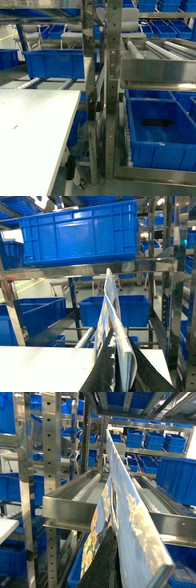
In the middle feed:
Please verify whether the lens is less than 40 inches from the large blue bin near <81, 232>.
Yes
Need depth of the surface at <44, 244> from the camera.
Around 22.9 inches
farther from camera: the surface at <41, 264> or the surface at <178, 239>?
The surface at <41, 264>
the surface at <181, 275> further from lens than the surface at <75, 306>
No
